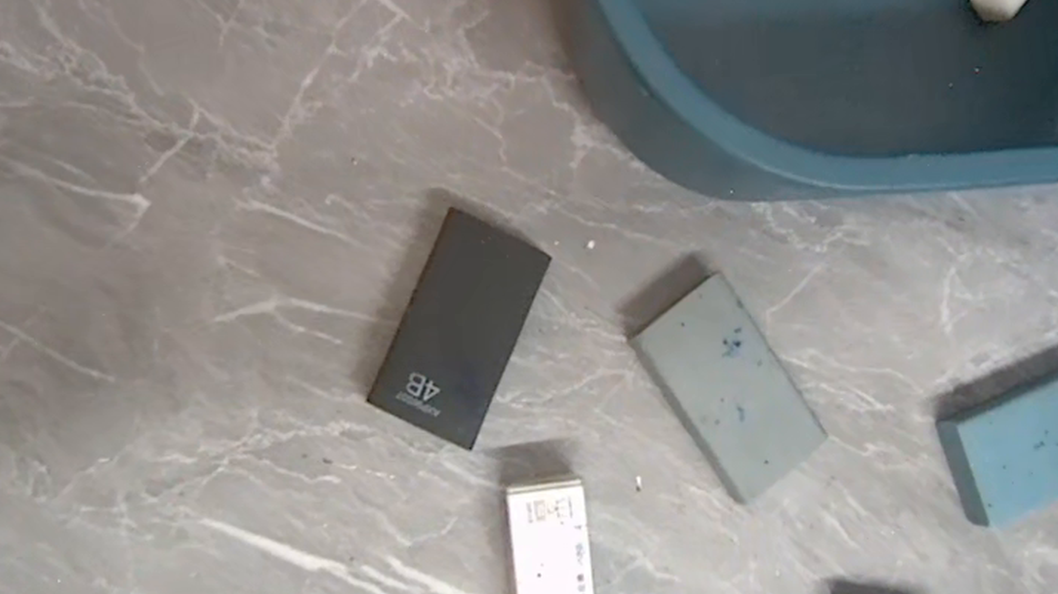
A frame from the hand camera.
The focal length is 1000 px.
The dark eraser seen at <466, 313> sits 9 in from the camera.
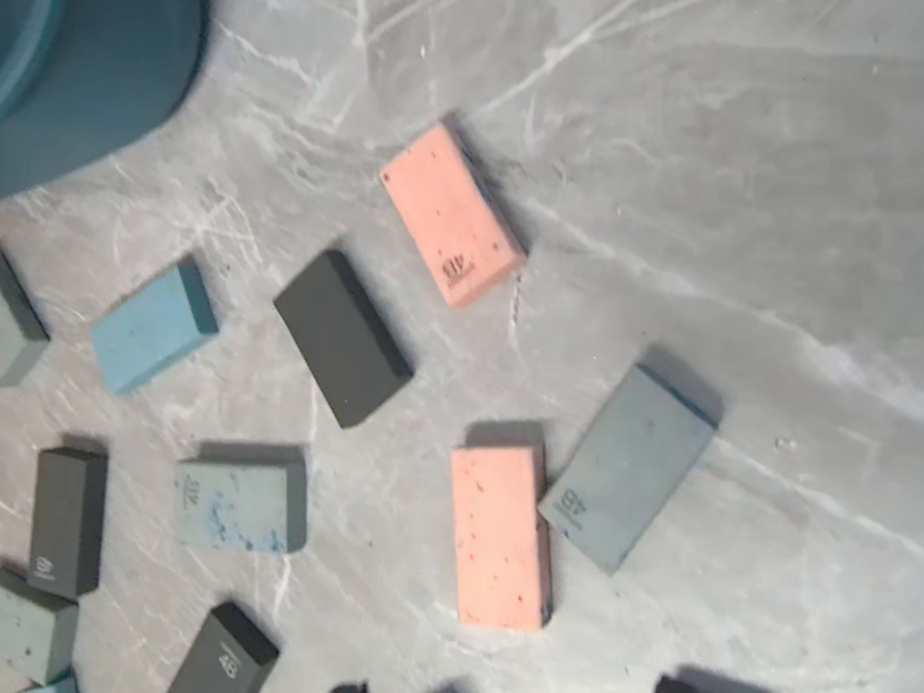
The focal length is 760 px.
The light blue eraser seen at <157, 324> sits 10 in from the camera.
